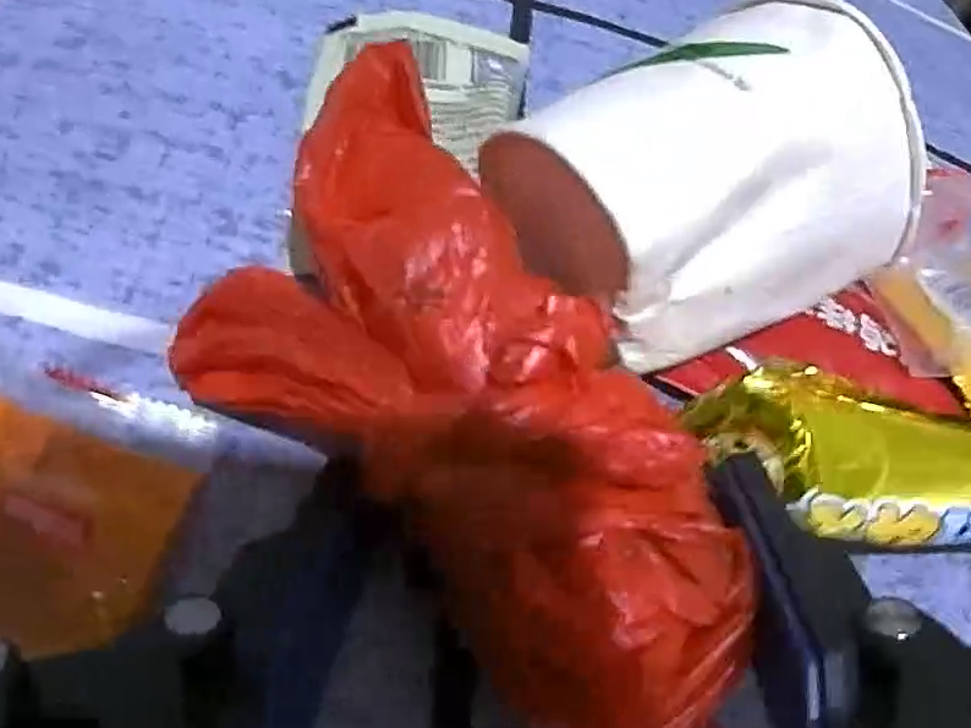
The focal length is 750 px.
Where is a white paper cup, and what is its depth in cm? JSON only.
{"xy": [734, 182], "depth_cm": 12.7}
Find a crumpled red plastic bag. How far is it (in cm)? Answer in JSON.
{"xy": [499, 403], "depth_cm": 9.6}
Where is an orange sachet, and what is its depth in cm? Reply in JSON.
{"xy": [49, 524], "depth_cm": 9.9}
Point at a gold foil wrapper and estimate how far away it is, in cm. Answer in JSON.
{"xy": [893, 463], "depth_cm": 12.8}
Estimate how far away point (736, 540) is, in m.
0.093
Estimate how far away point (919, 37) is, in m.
0.364
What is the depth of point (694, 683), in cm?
8.2
